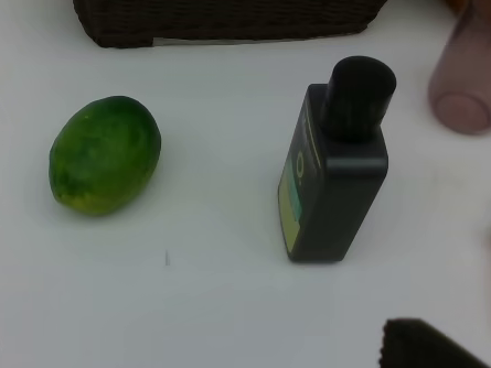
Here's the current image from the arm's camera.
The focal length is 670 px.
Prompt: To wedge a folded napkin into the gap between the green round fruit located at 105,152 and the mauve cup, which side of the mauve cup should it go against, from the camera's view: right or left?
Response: Left

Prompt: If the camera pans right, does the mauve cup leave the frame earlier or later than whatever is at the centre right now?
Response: Later

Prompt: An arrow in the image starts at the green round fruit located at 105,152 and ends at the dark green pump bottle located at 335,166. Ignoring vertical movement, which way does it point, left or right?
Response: Right

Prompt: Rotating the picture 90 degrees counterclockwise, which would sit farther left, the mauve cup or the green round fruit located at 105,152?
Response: The mauve cup

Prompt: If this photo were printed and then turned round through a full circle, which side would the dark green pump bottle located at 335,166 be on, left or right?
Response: Right

